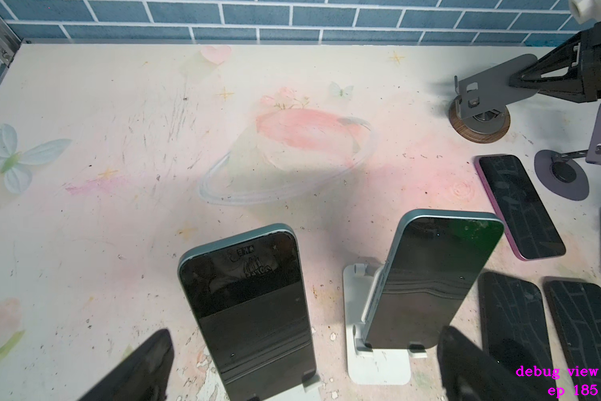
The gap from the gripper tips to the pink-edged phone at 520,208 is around 42.0 cm.
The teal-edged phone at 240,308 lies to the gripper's left.
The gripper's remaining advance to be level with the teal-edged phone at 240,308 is 6.1 cm.
